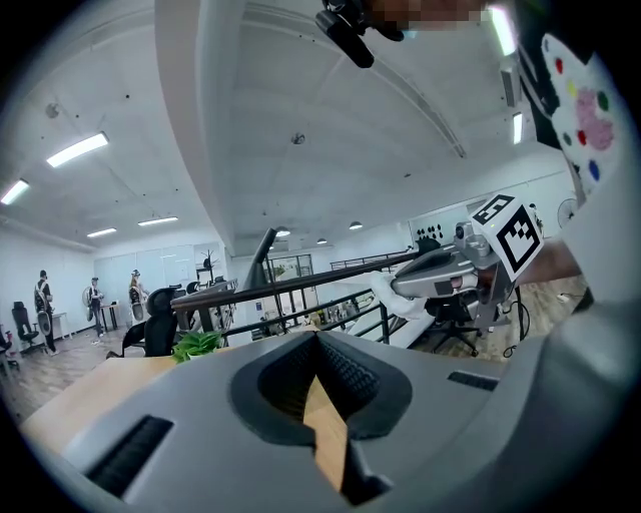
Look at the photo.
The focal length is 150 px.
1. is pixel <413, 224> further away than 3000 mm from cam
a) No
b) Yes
b
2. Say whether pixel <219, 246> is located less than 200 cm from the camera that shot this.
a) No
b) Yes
a
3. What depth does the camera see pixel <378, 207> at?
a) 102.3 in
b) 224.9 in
b
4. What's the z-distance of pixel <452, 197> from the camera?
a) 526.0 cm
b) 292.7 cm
a
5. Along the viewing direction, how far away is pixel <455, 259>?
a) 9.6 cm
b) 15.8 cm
b
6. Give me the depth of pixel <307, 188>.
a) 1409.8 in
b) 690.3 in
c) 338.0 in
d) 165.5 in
d
